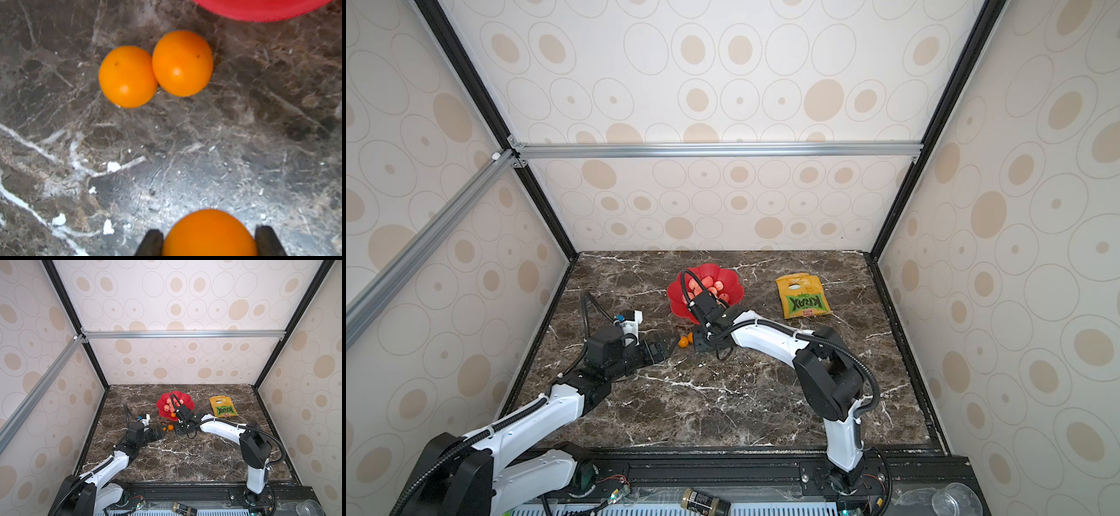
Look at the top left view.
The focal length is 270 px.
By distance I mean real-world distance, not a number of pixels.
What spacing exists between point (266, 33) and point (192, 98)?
0.056 meters

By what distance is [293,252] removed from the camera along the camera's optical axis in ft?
0.522

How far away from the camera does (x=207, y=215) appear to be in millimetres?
92

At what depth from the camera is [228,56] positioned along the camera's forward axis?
15.5 centimetres

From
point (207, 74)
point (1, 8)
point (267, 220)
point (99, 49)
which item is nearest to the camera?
point (207, 74)

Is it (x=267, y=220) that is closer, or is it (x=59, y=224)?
(x=267, y=220)

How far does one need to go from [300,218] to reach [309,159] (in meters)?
0.032

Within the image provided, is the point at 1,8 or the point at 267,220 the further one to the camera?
the point at 1,8

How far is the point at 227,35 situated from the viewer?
15.3cm

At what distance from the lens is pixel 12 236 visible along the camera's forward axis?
0.779 feet

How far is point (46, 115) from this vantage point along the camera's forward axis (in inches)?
8.23

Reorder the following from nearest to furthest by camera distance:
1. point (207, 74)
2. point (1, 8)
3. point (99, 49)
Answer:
point (207, 74)
point (99, 49)
point (1, 8)

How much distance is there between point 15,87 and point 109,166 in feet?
0.297

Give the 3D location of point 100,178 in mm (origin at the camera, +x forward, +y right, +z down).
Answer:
(200, -45, 30)

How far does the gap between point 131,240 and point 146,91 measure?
0.324 ft

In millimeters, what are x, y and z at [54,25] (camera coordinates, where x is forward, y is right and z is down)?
(195, -78, -67)

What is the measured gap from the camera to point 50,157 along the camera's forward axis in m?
0.213

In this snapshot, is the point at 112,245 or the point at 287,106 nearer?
the point at 287,106

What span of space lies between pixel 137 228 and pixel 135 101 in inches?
3.31

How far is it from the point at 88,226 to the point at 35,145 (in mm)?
66

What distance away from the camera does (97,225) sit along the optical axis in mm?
207

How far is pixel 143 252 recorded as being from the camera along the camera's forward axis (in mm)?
88

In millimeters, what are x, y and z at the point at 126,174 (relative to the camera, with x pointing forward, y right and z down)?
(192, -27, 27)
